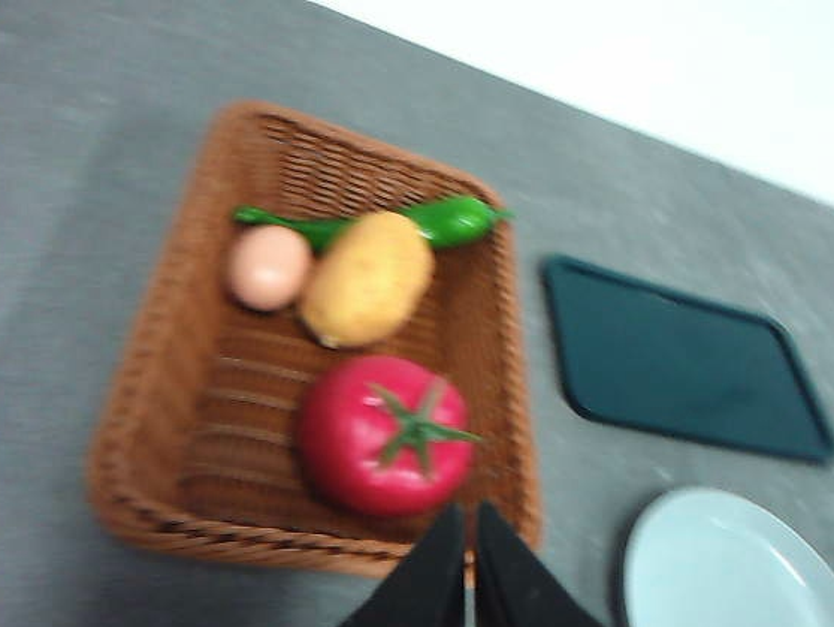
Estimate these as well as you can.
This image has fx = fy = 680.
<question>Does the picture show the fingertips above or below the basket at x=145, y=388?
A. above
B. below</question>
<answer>B</answer>
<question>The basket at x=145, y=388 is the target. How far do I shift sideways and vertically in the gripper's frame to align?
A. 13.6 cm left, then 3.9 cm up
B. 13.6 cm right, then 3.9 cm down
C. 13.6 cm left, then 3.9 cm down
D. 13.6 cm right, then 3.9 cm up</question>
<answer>C</answer>
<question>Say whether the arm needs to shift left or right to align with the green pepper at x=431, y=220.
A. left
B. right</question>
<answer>A</answer>
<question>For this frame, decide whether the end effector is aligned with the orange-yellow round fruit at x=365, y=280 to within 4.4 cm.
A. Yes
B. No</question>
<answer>B</answer>
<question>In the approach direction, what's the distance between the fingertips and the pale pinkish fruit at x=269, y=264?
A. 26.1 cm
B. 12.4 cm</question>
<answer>A</answer>
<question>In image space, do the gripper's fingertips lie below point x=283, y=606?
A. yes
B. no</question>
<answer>B</answer>
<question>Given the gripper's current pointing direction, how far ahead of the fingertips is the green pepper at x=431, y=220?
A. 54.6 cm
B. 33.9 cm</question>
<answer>B</answer>
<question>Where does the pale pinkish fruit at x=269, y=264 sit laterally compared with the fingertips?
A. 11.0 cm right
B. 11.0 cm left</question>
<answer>B</answer>
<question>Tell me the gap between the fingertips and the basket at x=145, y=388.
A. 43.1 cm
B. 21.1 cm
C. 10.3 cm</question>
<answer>B</answer>
